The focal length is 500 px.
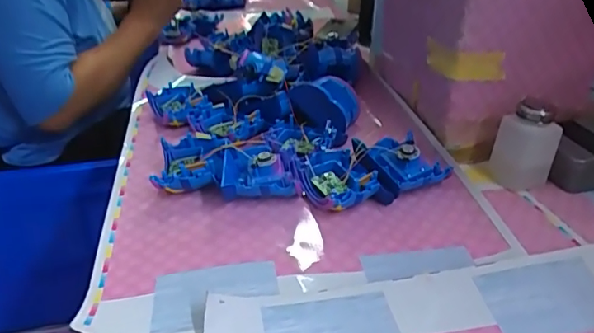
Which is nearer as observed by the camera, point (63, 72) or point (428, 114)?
point (428, 114)

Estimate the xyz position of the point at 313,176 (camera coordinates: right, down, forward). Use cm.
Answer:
(1.9, 1.2, 55.7)

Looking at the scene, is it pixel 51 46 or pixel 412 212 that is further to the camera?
pixel 51 46

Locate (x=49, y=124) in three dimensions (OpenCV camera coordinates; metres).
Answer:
(-0.400, -0.067, 0.800)

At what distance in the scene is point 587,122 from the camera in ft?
2.158

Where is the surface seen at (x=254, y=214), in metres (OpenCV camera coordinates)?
(-0.046, 0.052, 0.535)

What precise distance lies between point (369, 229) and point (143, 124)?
1.213ft

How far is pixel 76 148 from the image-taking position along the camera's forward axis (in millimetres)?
927

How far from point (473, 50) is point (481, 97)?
0.063 m

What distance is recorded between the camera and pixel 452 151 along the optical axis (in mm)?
635

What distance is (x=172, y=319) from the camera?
1.351 ft

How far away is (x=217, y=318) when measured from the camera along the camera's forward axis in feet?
1.305

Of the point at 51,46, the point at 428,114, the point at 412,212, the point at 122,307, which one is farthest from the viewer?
the point at 51,46

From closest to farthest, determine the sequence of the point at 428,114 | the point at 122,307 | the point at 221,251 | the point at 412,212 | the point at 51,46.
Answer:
the point at 122,307 → the point at 221,251 → the point at 412,212 → the point at 428,114 → the point at 51,46

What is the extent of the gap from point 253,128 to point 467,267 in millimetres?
320

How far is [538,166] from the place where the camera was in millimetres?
577

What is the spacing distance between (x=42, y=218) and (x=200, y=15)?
0.612m

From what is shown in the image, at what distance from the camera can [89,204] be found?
0.807 metres

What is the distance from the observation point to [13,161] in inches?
35.16

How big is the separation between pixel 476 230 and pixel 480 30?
0.221m

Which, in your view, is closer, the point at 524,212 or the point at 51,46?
the point at 524,212

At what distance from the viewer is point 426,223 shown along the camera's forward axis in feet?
1.742

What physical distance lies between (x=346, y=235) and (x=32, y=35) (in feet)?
1.890
